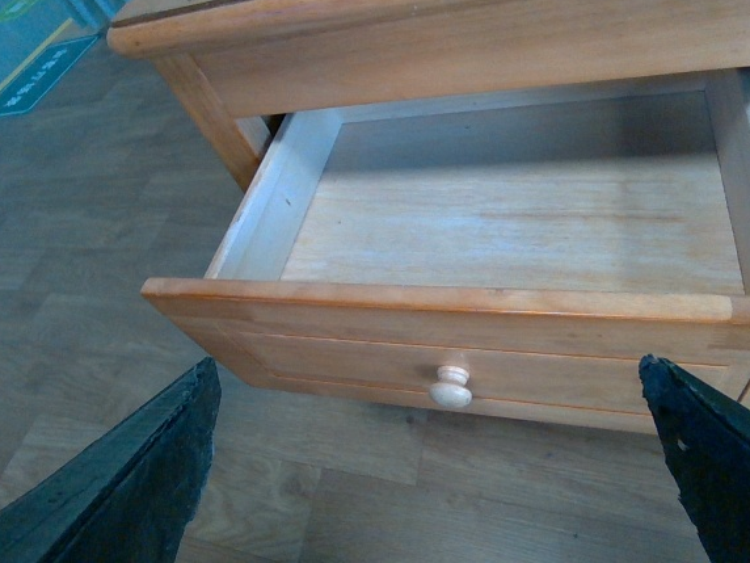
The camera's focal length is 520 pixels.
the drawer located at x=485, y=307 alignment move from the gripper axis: right: 4.0 cm and down: 7.3 cm
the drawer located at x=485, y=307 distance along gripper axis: 12.3 cm
